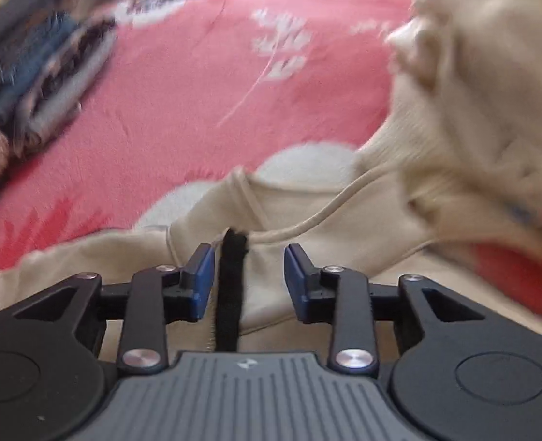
Does the black trim strip at pixel <234, 285> or the pink floral bedspread at pixel <193, 72> sit farther from the camera?
pink floral bedspread
How far is the spot at pixel <471, 406> from me, looking through this camera (cm)? Round it. Number only.
5
Let me know the depth of the spot at pixel <304, 57>. Answer in cm. Round it. Number only.
36
What's the depth of the spot at pixel <183, 19> in this frame (cm)? Round it. Number only.
51
Estimate, in the real 3D scene, the distance from the pink floral bedspread at pixel <193, 72> to the black trim strip at pixel <234, 285>. Answer in cm. Round it. Number only.
31
distance from camera to the spot at pixel <532, 32> (cm)? Round it. Number only.
14
How far from the camera would you say the spot at pixel <129, 346> is (cm)? Round it. Number only.
6
